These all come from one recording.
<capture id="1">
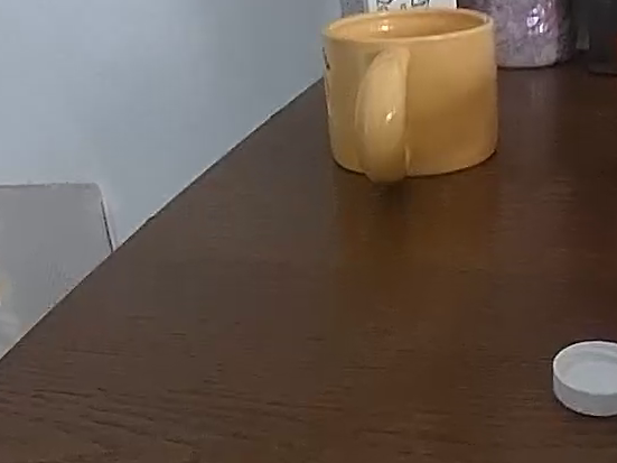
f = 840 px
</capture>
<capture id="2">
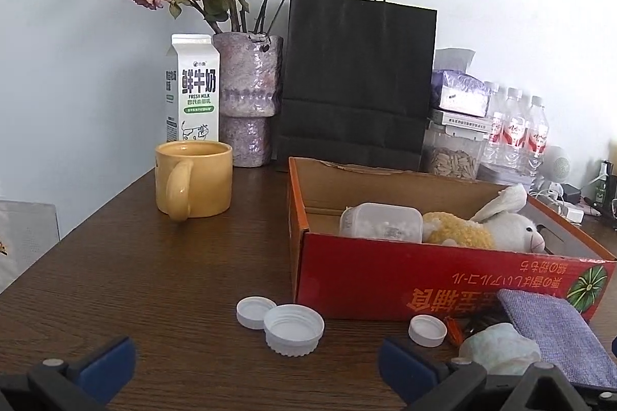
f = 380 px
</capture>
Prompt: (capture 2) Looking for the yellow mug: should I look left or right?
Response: left

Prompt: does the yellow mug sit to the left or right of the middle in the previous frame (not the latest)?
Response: right

